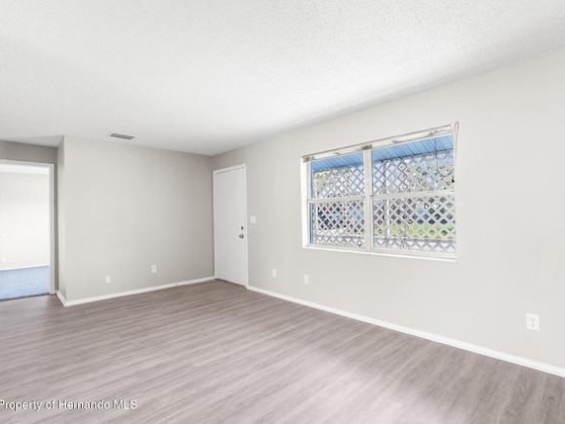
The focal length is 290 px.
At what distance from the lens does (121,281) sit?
440 centimetres

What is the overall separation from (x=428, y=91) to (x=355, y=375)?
253cm

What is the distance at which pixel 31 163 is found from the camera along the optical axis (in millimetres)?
4377

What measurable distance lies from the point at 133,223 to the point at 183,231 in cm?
83

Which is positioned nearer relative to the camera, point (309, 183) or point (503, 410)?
point (503, 410)

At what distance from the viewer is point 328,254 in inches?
142

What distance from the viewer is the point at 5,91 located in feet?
8.26

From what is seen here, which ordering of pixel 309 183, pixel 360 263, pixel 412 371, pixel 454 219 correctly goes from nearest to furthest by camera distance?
pixel 412 371
pixel 454 219
pixel 360 263
pixel 309 183

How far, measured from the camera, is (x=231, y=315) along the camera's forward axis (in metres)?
3.49

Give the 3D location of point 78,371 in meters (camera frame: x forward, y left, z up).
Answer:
(2.23, 1.58, -1.23)

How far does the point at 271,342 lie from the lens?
9.01ft

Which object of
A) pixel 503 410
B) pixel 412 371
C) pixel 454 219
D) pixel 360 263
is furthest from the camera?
pixel 360 263

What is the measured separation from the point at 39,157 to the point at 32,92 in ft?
7.96

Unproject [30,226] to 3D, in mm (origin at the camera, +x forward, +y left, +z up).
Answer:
(7016, 6194, -363)

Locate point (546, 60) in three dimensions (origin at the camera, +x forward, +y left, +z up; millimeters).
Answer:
(2214, -1921, 1101)

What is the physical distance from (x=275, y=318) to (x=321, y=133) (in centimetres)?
229

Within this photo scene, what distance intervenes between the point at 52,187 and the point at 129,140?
58.9 inches

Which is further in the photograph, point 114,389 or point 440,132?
point 440,132

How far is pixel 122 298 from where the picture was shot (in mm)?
4226

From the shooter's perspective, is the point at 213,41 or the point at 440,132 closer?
the point at 213,41

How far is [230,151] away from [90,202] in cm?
228

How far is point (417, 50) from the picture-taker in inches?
83.2

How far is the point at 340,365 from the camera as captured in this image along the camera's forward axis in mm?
2324
